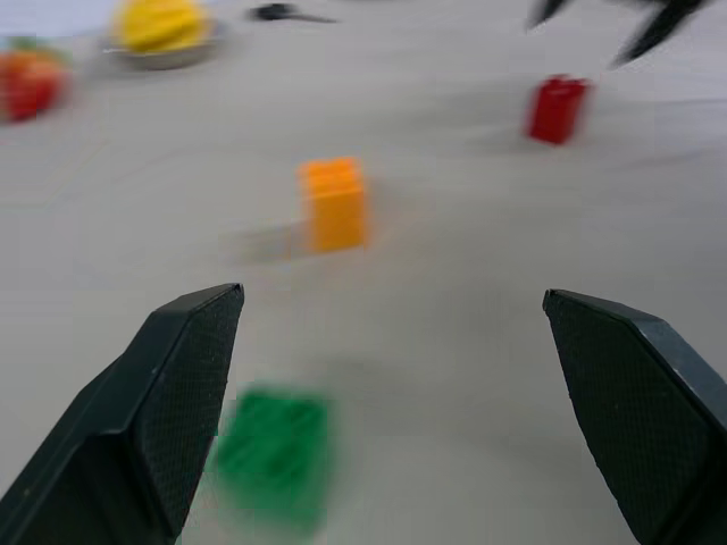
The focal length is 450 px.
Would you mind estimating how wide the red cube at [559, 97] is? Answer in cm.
approximately 3.4 cm
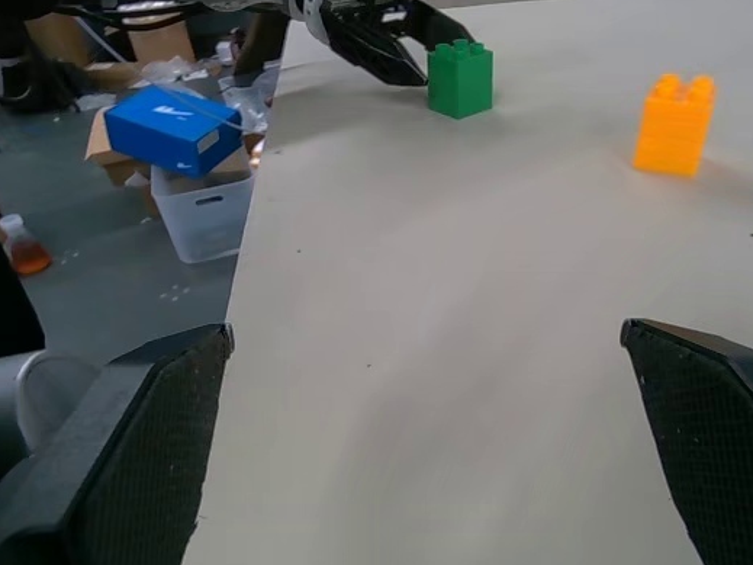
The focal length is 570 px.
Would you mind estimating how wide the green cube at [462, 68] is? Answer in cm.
approximately 4.1 cm
